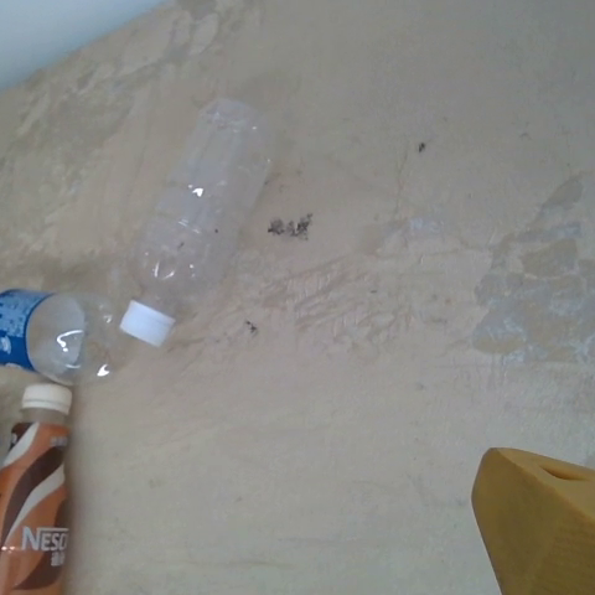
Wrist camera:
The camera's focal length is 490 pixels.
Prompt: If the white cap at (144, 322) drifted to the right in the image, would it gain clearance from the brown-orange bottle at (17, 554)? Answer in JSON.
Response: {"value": "yes"}

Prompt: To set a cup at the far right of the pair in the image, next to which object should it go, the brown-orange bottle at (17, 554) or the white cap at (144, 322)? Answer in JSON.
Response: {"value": "the white cap"}

